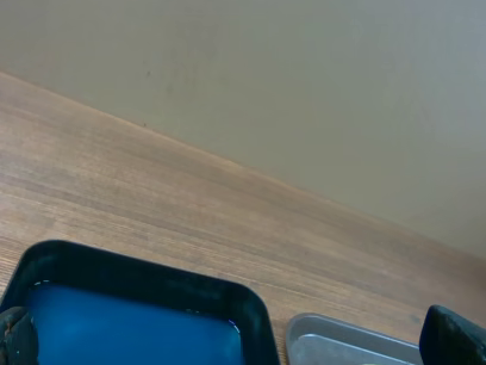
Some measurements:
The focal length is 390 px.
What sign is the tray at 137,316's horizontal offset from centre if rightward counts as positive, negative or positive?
negative
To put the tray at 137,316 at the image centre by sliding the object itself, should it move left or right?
right
